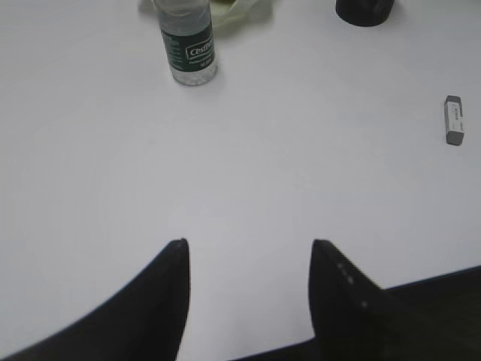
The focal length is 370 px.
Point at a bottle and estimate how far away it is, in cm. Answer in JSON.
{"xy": [184, 19], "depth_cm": 38.7}
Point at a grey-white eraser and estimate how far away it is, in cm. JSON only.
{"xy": [453, 107], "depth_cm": 43.0}
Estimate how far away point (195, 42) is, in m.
0.411
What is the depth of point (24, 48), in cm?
50.5
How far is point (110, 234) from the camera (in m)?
0.360
